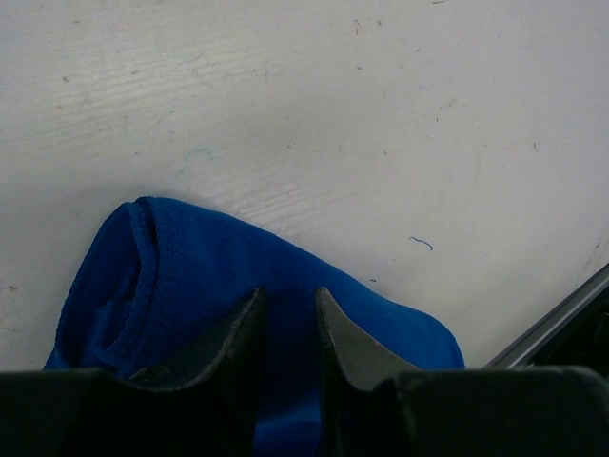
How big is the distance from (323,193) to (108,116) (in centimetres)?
10.4

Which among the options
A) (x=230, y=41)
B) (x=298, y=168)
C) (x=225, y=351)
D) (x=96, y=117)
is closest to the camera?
(x=225, y=351)

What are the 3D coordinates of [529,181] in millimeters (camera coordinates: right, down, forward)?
(175, -40, 294)

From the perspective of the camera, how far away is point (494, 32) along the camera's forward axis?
0.799 ft

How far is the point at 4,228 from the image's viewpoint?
0.132 m

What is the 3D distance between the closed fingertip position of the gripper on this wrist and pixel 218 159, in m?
0.068

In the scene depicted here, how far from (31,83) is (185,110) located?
0.172 ft

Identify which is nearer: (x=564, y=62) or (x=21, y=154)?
(x=21, y=154)

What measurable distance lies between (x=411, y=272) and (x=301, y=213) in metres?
0.094

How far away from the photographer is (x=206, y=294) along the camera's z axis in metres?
0.129

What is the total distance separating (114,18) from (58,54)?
0.080ft

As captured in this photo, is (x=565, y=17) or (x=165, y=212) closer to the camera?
(x=165, y=212)

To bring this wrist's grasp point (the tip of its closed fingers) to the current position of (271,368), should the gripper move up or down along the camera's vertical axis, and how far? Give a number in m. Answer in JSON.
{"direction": "down", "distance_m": 0.029}

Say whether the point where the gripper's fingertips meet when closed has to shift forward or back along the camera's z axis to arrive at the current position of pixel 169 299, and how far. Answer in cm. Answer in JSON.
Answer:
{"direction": "back", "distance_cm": 2.7}

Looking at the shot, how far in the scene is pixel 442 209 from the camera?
24.8cm

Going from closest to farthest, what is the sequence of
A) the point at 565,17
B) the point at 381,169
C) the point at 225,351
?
the point at 225,351, the point at 381,169, the point at 565,17

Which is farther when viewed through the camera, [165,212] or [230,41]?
[230,41]

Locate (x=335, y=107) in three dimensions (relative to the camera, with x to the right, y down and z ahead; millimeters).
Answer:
(13, -65, 193)

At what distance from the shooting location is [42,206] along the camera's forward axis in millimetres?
136

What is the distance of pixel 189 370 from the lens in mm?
73

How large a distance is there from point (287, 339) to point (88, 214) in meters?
0.093

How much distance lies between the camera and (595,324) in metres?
0.368

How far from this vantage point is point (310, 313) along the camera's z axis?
6.06 inches

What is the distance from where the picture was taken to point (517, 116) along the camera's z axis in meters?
0.271

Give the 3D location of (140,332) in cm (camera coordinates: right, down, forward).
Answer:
(-5.5, 3.3, 11.9)

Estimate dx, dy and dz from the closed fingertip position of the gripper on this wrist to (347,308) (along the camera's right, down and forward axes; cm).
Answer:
(2.4, 1.0, 1.5)

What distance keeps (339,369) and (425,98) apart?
0.196 meters
